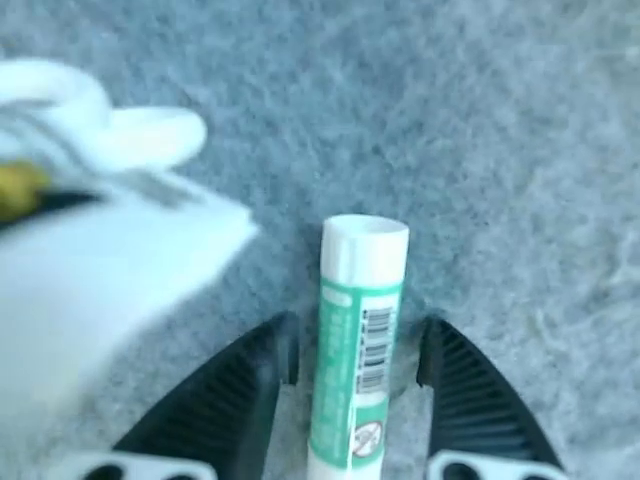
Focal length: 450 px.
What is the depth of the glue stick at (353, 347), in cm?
10.8
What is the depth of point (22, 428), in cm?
12.8
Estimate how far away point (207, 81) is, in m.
0.10
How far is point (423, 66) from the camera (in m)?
0.10
